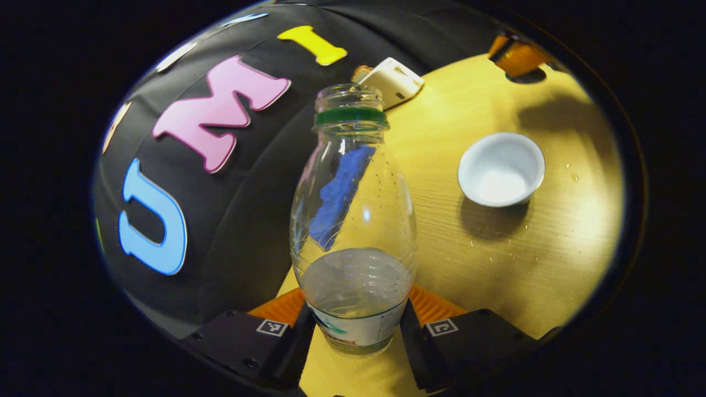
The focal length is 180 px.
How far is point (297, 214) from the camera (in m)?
0.073
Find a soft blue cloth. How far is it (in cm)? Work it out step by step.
Position in the image: (337, 193)
Endpoints: (322, 187), (351, 200)
Size in the image = sqrt((351 - 322)**2 + (200 - 187)**2) = 32 px
Real size ~ 1.2 cm
Depth = focal length * real size / size in the image = 180 * 1.2 / 32 = 6.8 cm
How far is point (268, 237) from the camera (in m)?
0.440
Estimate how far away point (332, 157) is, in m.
0.067
